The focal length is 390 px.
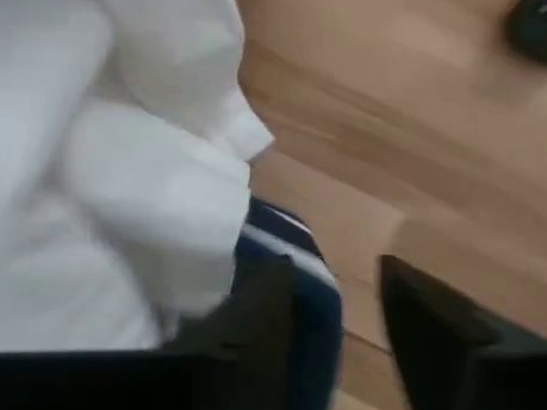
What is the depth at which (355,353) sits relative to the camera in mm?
261

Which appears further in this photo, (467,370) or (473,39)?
(473,39)

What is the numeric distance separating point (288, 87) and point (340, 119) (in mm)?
37

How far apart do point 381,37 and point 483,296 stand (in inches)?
6.69

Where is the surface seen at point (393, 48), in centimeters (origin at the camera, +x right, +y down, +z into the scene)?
(7.0, -9.1, 21.9)

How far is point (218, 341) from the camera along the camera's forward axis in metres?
0.060

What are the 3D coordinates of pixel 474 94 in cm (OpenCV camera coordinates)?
(11.6, -6.3, 21.3)

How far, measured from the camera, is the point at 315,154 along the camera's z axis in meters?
0.241

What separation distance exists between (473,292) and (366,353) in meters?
0.082

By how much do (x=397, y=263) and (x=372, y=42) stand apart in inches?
6.63

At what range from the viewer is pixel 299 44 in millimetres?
231

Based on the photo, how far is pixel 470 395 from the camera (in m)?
0.058

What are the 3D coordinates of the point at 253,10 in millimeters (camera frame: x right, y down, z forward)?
(-12, -117, 233)

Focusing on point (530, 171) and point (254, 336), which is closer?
point (254, 336)

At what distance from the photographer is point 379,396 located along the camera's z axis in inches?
10.36

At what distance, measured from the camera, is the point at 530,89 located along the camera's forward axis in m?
0.206

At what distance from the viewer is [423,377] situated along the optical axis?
0.247 feet

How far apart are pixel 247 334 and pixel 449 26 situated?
0.217 metres

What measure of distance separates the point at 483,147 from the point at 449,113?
2.8cm

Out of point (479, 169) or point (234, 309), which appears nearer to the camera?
point (234, 309)

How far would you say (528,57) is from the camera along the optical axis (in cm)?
20.4
